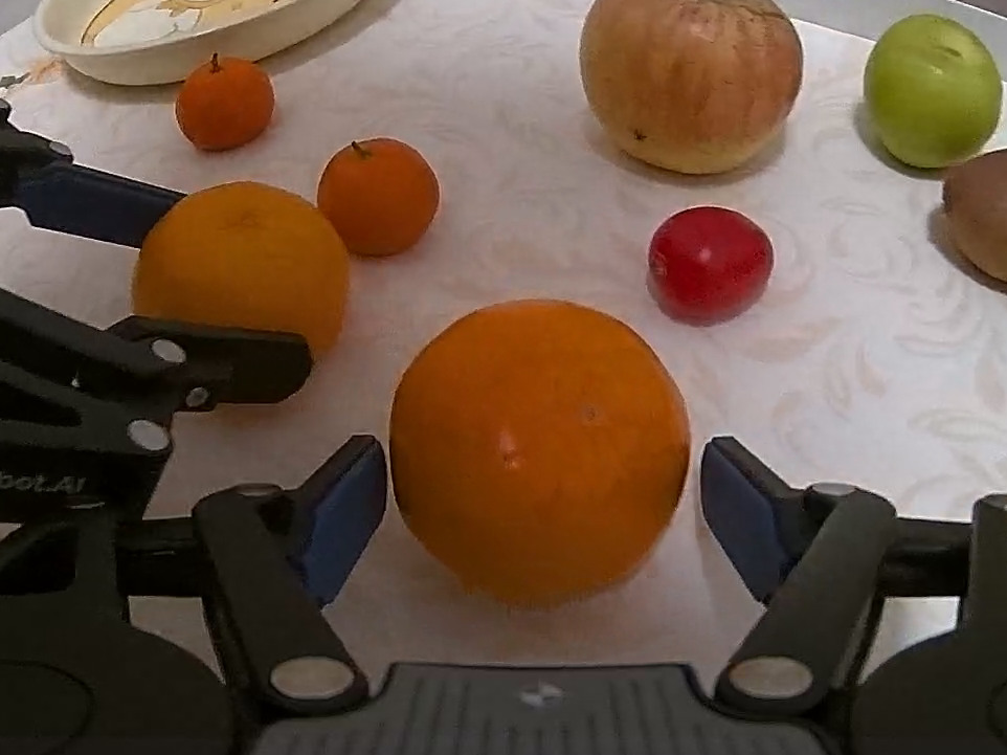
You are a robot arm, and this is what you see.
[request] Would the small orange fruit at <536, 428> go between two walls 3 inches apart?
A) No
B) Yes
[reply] B
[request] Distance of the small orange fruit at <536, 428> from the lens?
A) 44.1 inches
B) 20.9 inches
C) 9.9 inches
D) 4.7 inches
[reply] D
